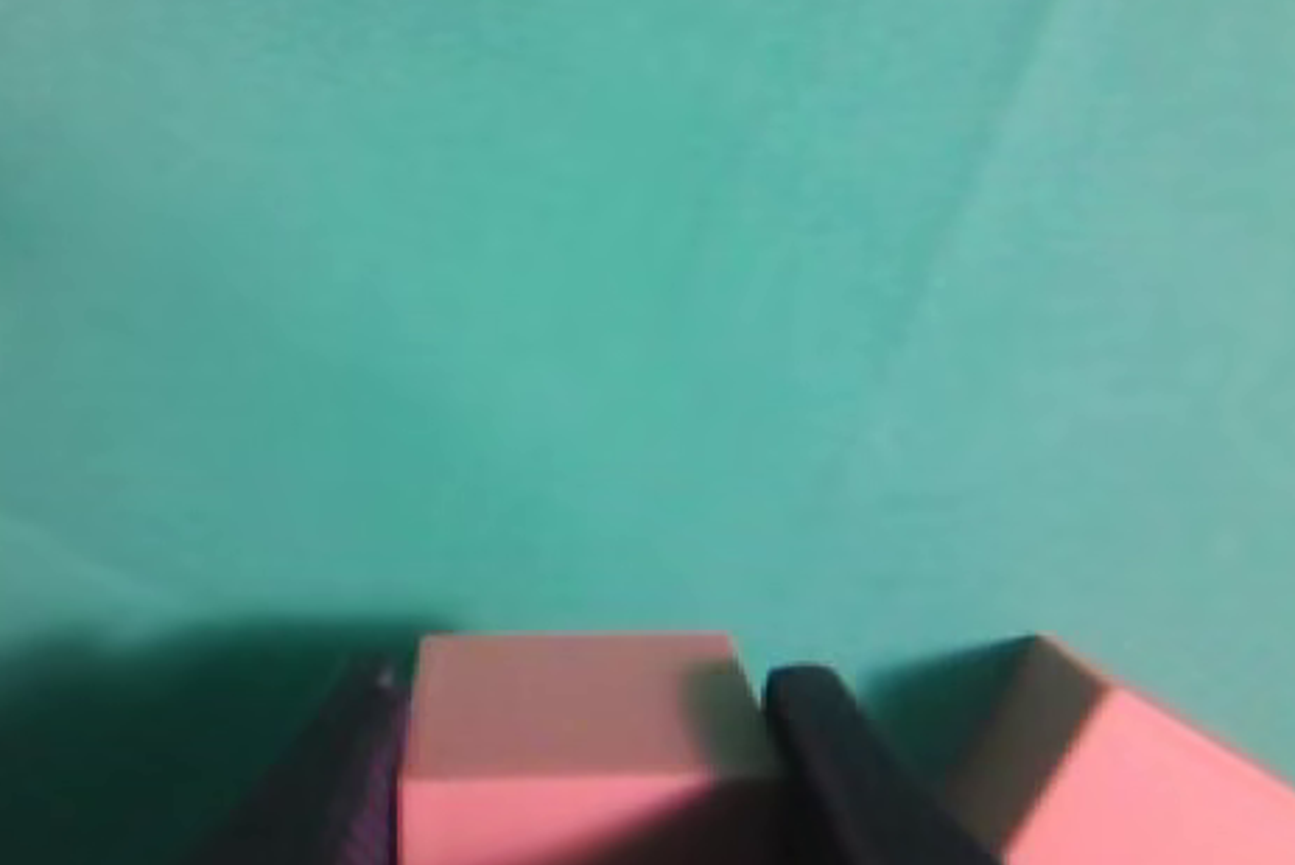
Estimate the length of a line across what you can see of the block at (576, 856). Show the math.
True span ≈ 2.7 cm
Endpoints: (401, 856), (770, 856)
Apparent span = 770 − 401 = 369 px
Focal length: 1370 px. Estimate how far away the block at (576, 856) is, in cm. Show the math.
Distance = focal length × true span / apparent span = 1370 × 2.7 / 369 = 10.0 cm
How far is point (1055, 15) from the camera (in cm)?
17.3
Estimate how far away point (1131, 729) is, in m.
0.14
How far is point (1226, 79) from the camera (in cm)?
17.2
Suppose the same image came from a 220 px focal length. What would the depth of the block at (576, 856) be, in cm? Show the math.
Distance = focal length × true span / apparent span = 220 × 2.7 / 369 = 1.6 cm
